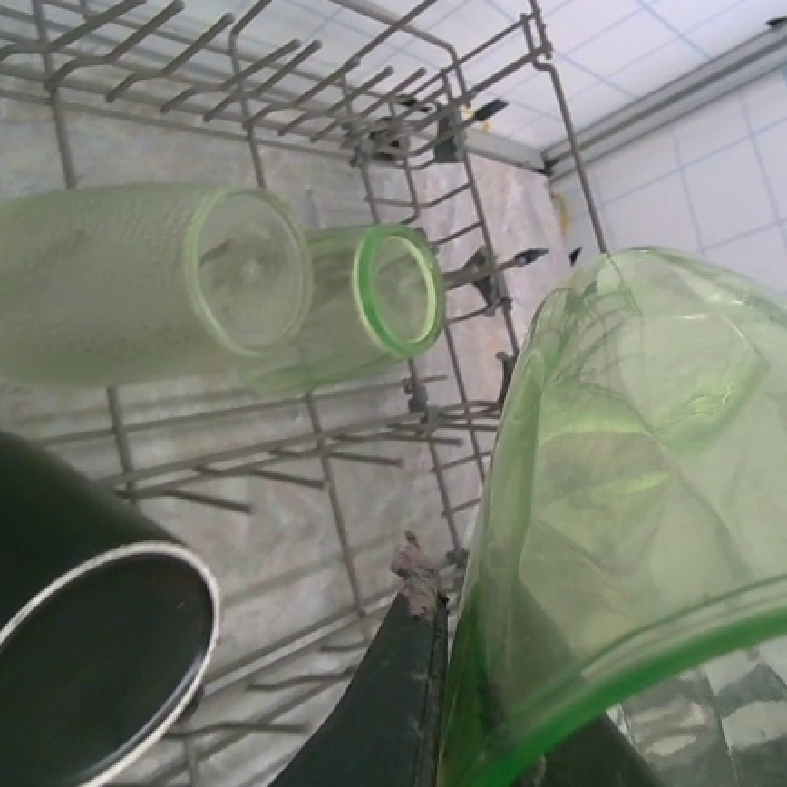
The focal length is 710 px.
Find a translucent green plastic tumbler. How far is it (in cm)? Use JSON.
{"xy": [378, 287], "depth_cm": 32.0}
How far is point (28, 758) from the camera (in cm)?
18.7
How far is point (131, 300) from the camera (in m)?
0.227
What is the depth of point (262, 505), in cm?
39.5
